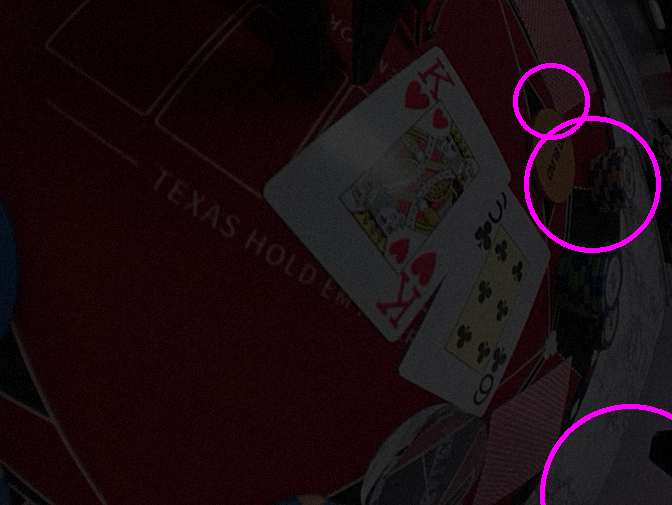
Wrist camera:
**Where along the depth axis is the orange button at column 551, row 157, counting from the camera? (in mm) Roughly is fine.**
155

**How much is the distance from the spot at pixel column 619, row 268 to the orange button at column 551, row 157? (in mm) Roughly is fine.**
75

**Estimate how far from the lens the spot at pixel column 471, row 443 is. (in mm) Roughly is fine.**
132

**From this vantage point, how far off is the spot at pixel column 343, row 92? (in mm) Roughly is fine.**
98

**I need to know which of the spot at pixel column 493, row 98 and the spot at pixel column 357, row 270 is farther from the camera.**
spot at pixel column 493, row 98

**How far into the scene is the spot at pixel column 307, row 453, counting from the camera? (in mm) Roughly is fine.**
100

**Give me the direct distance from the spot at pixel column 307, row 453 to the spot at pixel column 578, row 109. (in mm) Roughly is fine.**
233

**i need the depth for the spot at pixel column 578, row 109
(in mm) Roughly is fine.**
182

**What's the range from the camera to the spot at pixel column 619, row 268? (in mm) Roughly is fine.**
161

